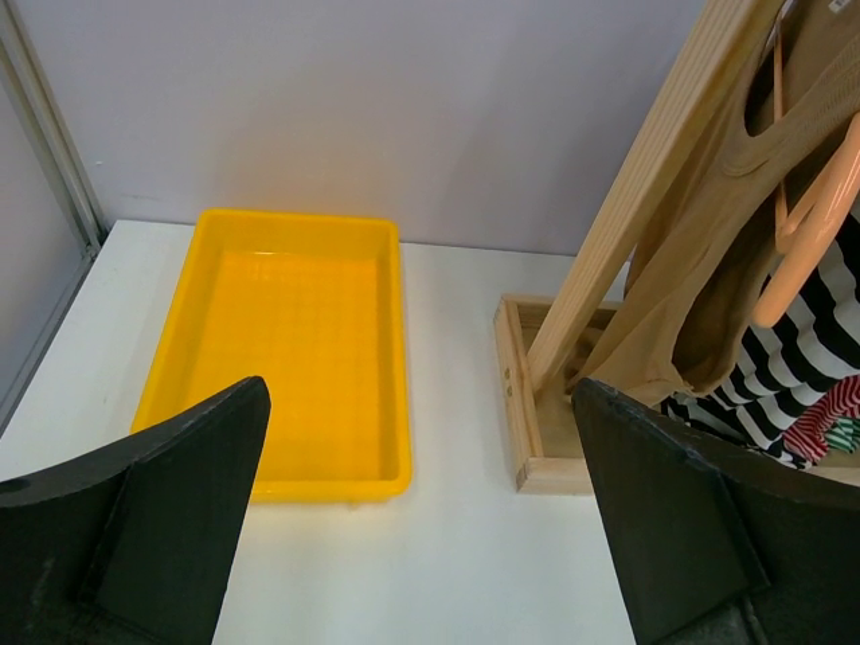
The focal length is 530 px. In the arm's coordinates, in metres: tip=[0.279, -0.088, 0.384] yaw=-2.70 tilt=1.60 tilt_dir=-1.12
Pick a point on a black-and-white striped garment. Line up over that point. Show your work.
Black-and-white striped garment: at (793, 362)
Spot straight below the gripper: below the picture
Gap right in the picture ≈ 0.300 m
Gap up in the picture ≈ 0.159 m
Picture right, in the arm's axes = (cos(yaw), sin(yaw)) = (cos(-2.70), sin(-2.70)) = (-0.904, -0.427)
Picture up, in the arm's axes = (-sin(yaw), cos(yaw)) = (0.427, -0.904)
Move = gap right · picture right + gap up · picture up = 0.300 · (-0.904, -0.427) + 0.159 · (0.427, -0.904) = (-0.203, -0.272) m
New position = tip + move = (0.279, -0.088) + (-0.203, -0.272) = (0.076, -0.360) m
Length of the move = √((-0.203)² + (-0.272)²) = 0.339 m
Lined up already (within 0.02 m)? 0.339 ≥ 0.02, so no
